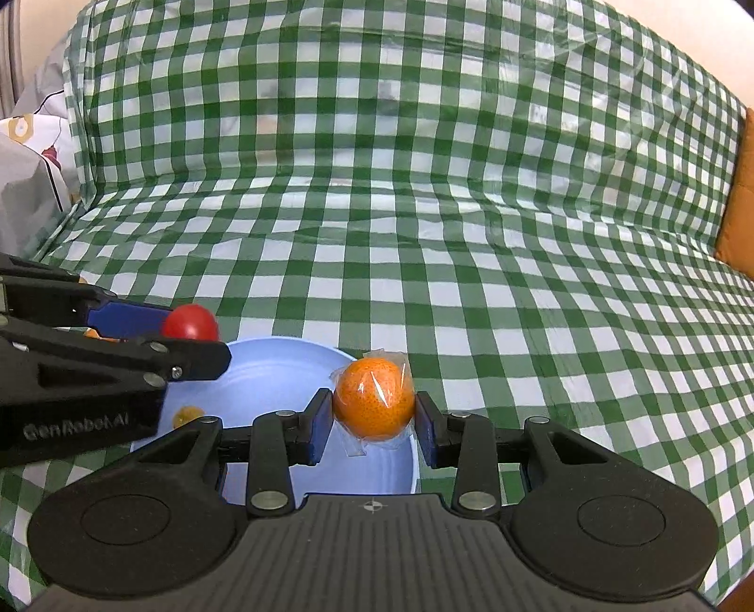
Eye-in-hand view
(1) Assess: is the orange fruit located at (372,400) narrow enough for a finger spread of 6 centimetres? Answer yes or no.
Solution: yes
(2) Against the red fruit located at (189,321), is the orange fruit located at (372,400) positioned right or left in this shot?
Solution: right
(3) If the robot picked up the orange fruit located at (372,400) and set it down at the blue plate located at (276,373), would the object move farther from the camera or closer to the camera?
Solution: farther
(4) From the blue plate located at (276,373), in which camera directions and by how much does the red fruit located at (189,321) lie? Left/right, up/down, forward/back please. Report lengths in cm. A rough figure will do.
Solution: left 1 centimetre, up 4 centimetres, back 12 centimetres
